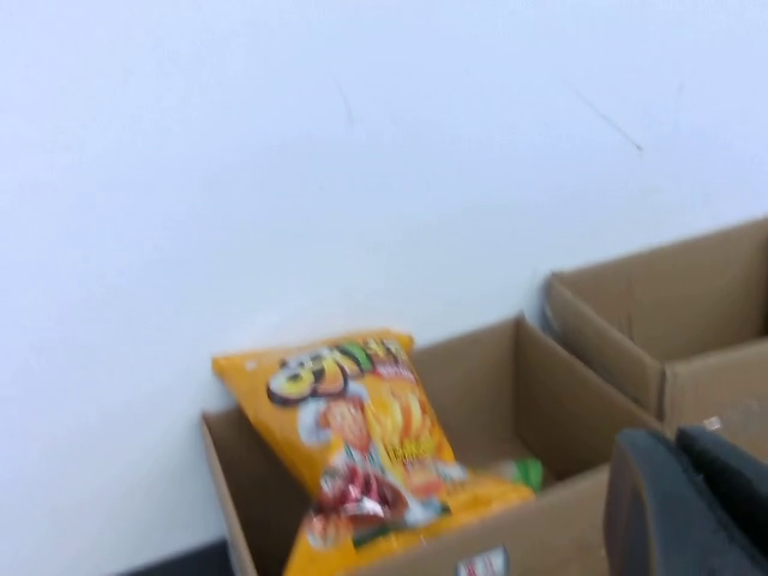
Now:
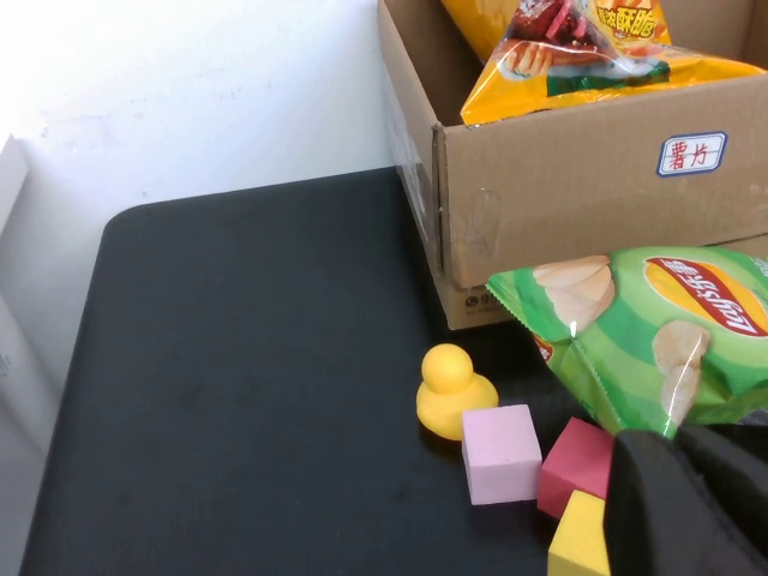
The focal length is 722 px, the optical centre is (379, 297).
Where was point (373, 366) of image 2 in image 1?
out of view
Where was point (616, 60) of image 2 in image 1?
[406, 510]
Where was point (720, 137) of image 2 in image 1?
[501, 551]
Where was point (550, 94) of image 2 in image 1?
[357, 549]
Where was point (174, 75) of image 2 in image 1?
[4, 512]
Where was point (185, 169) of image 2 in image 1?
out of view
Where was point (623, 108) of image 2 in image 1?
[418, 556]
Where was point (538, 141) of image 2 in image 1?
out of view
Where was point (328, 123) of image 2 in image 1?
[162, 518]
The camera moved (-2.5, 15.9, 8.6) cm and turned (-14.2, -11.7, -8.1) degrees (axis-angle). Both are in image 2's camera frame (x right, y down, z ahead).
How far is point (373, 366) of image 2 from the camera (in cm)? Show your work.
Match in image 1: out of view, so can't triangulate
Depth: about 47.6 cm
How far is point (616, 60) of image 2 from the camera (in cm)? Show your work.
Match in image 1: (406, 510)
Lens distortion: small
With the camera's turn undone = (406, 510) rotated by (14.2, 11.7, 8.1) degrees = (535, 340)
Shift in y = 340 - 60 = 280 px
Pixels from centre = 340 - 297 = 43 px
Depth = (focal length * move down - pixels from centre * move ahead) / shift = (722 * 15.9 - 43 * 8.6) / 280 = (11479.8 - 369.8) / 280 = 11110 / 280 = 39.7 cm
